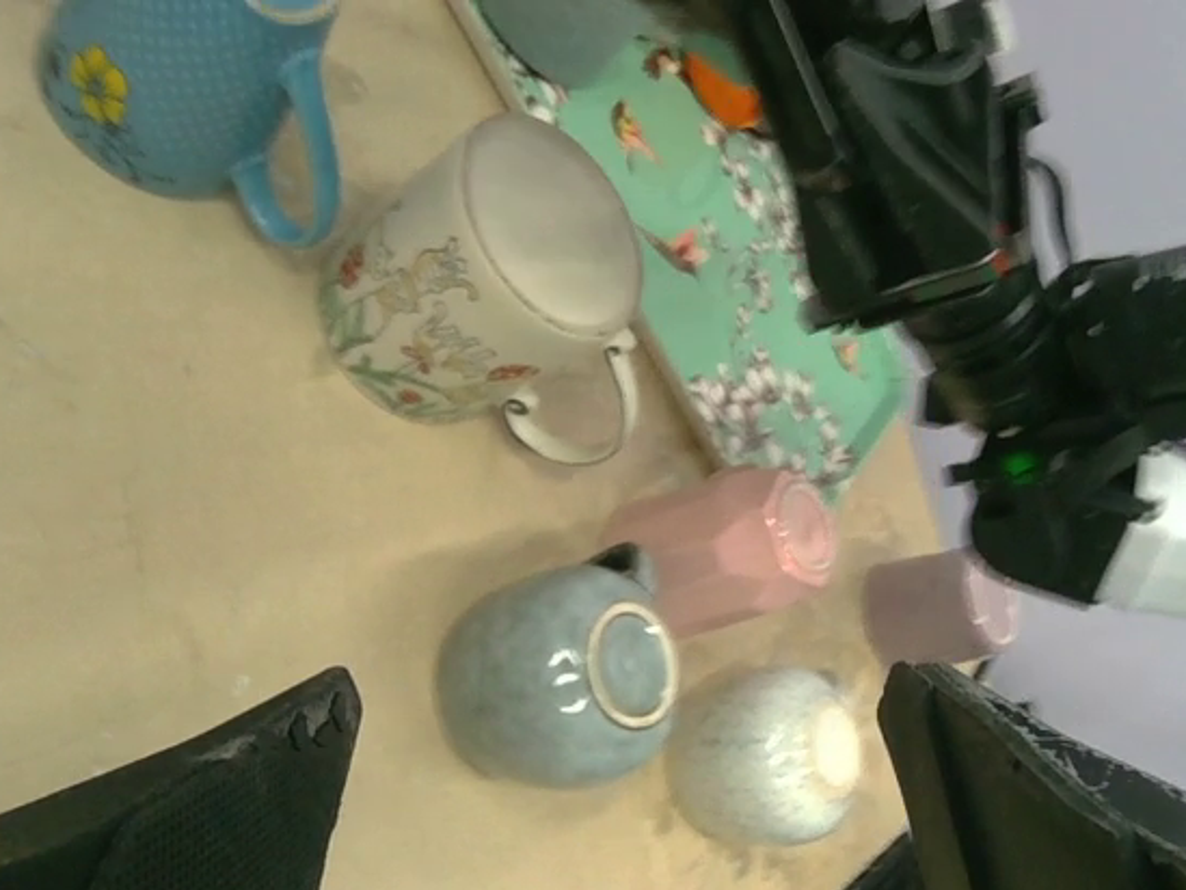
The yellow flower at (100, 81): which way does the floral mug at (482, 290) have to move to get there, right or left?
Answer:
left
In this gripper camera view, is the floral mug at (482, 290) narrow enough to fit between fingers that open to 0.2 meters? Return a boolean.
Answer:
True
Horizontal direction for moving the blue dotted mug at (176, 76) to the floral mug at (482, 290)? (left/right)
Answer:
right
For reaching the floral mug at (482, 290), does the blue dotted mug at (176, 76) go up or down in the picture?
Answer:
down
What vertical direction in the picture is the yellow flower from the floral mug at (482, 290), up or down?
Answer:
up
